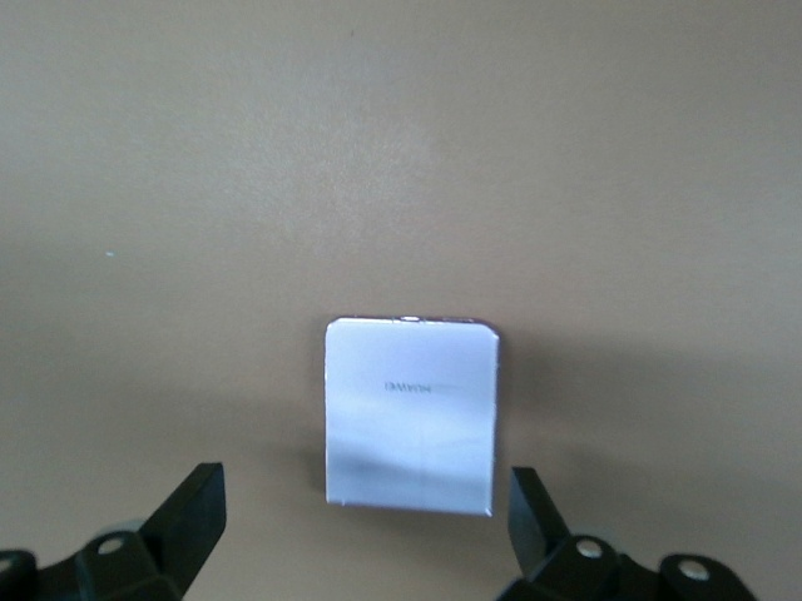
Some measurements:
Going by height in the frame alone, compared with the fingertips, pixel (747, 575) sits lower.
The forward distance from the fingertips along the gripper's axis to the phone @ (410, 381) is 4.5 centimeters.
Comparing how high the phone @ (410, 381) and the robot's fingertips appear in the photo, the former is higher.
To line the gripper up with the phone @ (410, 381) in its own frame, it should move 1.4 centimeters to the right and 2.1 centimeters up.
